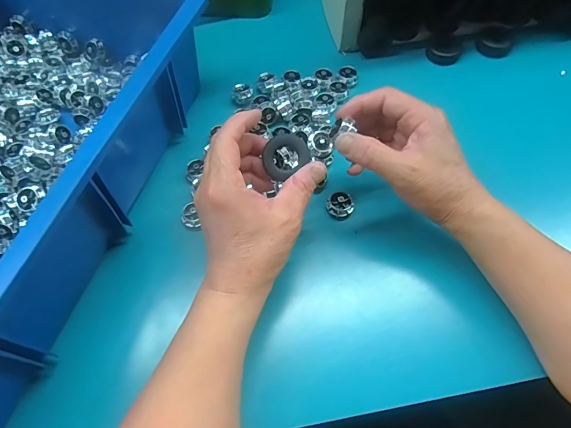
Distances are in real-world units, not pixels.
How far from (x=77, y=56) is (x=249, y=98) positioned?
0.741 feet

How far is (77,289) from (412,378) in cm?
28.3

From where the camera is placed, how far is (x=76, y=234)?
29.5 cm

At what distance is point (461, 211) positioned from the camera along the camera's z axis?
304mm

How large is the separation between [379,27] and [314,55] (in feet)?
0.305

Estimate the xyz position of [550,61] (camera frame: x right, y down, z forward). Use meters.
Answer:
(0.330, -0.191, 0.526)

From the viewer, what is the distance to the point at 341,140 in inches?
12.47

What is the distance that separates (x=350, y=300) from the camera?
344mm

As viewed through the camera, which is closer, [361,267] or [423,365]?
[423,365]

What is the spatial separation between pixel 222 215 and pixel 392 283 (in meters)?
0.167

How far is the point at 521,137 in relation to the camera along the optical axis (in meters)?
0.685

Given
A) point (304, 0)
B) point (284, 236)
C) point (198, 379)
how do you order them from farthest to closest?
point (304, 0), point (284, 236), point (198, 379)

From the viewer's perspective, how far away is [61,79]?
0.440 meters

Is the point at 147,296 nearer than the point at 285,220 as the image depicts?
No

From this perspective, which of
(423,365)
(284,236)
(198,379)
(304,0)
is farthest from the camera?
(304,0)

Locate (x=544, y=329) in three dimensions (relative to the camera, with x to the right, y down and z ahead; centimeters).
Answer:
(18.1, 8.1, 29.5)

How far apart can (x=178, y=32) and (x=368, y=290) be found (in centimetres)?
28.4

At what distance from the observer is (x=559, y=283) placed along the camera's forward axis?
0.287 meters

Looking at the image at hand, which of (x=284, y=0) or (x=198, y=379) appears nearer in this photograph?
(x=198, y=379)

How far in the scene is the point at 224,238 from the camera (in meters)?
0.271

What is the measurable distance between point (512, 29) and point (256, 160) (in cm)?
37.6

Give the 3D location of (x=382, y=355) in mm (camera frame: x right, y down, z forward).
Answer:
(77, 114, 326)

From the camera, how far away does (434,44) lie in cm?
49.9
